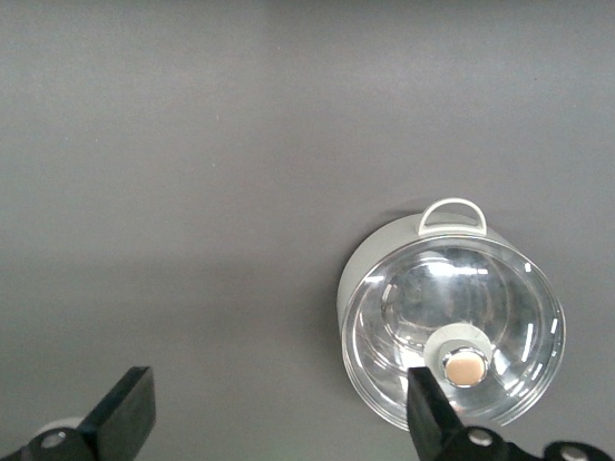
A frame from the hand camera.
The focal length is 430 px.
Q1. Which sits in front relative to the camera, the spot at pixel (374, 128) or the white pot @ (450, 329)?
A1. Pretty sure it's the white pot @ (450, 329).

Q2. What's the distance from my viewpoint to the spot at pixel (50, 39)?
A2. About 56 centimeters.

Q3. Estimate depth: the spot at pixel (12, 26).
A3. It's 56 centimeters away.

